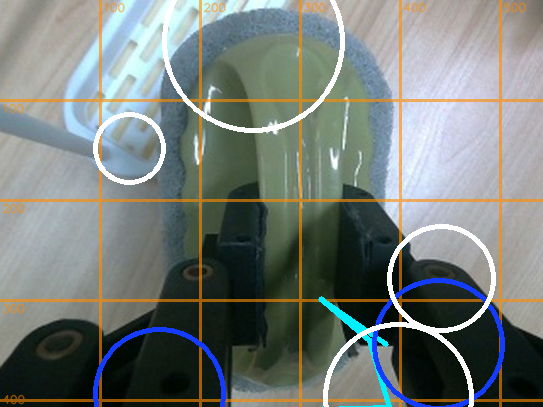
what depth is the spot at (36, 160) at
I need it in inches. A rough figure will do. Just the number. 8
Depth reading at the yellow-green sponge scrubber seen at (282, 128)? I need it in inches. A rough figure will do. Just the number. 4
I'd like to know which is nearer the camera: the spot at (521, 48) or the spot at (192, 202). spot at (192, 202)
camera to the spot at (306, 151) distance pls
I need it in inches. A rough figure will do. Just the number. 4
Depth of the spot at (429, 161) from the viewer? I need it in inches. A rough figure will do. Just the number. 8
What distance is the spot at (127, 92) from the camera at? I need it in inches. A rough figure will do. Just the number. 8
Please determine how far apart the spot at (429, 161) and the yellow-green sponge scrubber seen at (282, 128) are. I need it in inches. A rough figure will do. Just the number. 6
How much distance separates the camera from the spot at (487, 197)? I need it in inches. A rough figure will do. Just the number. 9
